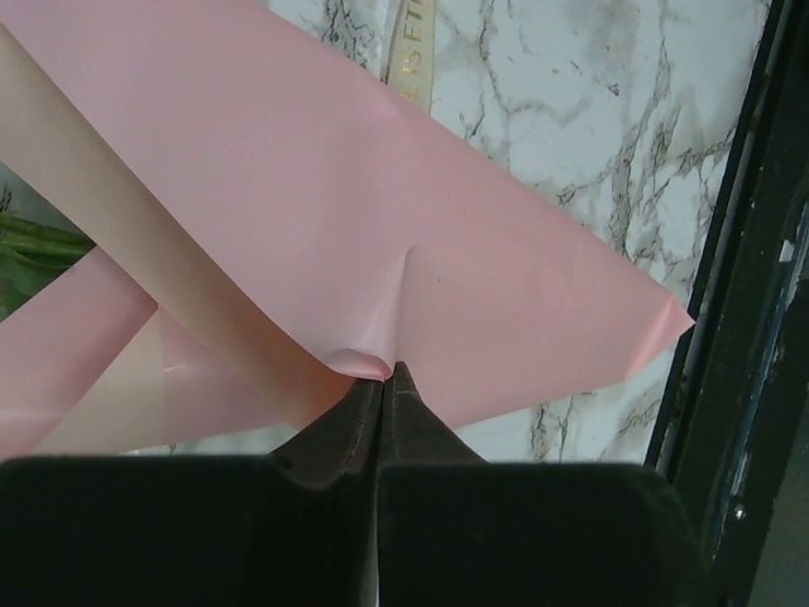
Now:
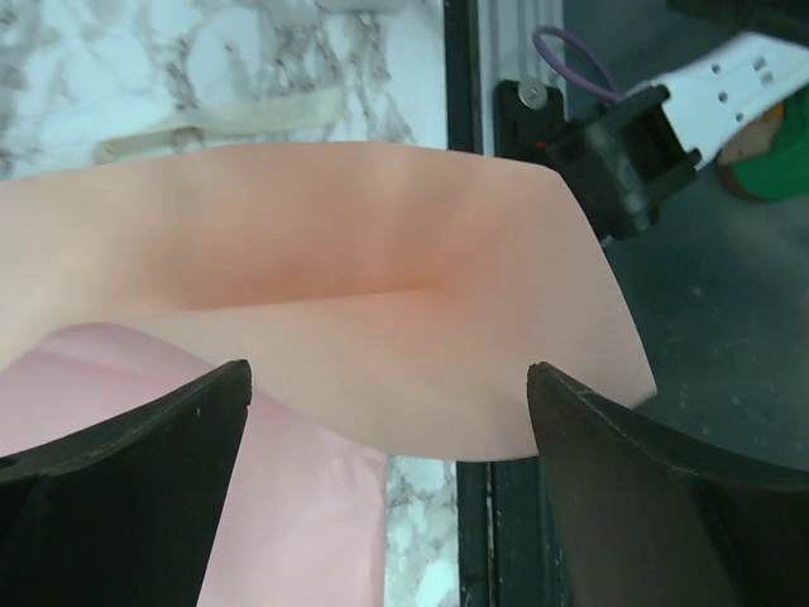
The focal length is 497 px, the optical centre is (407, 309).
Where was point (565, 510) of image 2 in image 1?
on the gripper
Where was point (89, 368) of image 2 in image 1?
out of view
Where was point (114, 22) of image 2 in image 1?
out of view
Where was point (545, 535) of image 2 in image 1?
[753, 361]
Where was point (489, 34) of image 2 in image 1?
out of view
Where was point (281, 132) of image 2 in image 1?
out of view
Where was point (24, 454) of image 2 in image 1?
on the gripper
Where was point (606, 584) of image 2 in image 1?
on the gripper
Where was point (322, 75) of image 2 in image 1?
out of view
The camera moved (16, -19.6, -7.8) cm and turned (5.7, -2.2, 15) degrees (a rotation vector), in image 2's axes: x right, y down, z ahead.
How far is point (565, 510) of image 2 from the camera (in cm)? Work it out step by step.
Match in image 1: it moves with the camera, so can't triangulate
Depth by eye ~ 11.5 cm
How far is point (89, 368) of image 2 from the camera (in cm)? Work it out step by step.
Match in image 1: out of view, so can't triangulate
Depth by eye ~ 31.6 cm
